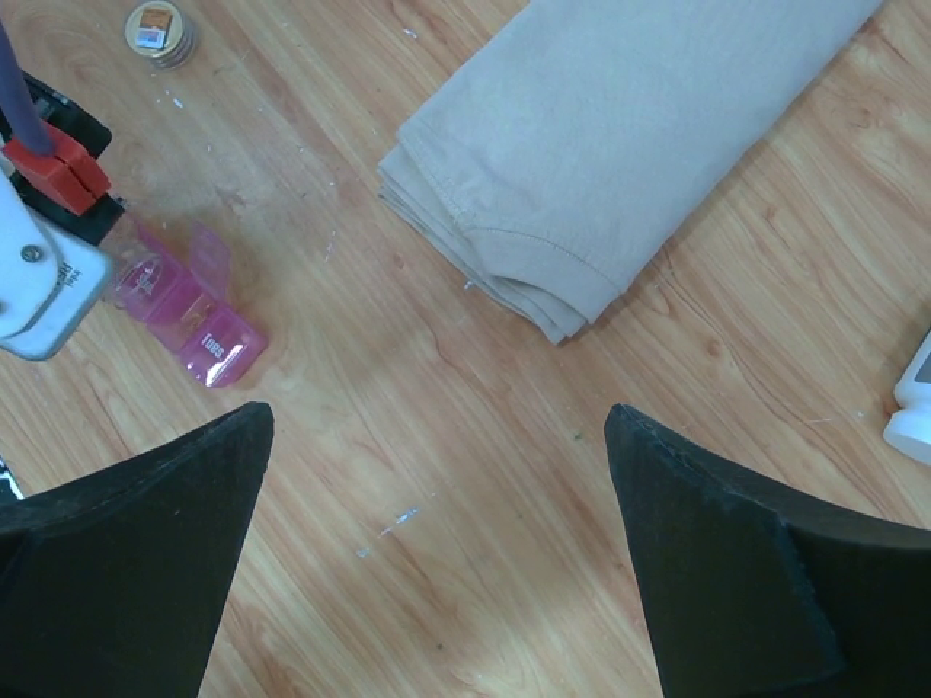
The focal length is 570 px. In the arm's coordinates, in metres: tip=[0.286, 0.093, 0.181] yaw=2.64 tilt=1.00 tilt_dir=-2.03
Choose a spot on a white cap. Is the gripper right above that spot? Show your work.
White cap: pixel (909, 425)
Where the gripper would land: (467, 419)
Gap right in the picture ≈ 0.216 m
Gap up in the picture ≈ -0.001 m
Picture right, in the arm's axes = (cos(yaw), sin(yaw)) = (cos(2.64), sin(2.64)) = (-0.877, 0.481)
Picture up, in the arm's axes = (-sin(yaw), cos(yaw)) = (-0.481, -0.877)
Move = gap right · picture right + gap up · picture up = 0.216 · (-0.877, 0.481) + (-0.001) · (-0.481, -0.877) = (-0.189, 0.105) m
Goal = tip + move = (0.286, 0.093) + (-0.189, 0.105) = (0.097, 0.198) m
Distance to move = √((-0.189)² + 0.105²) = 0.216 m
Lined up (within 0.02 m)? 0.216 ≥ 0.02, so no
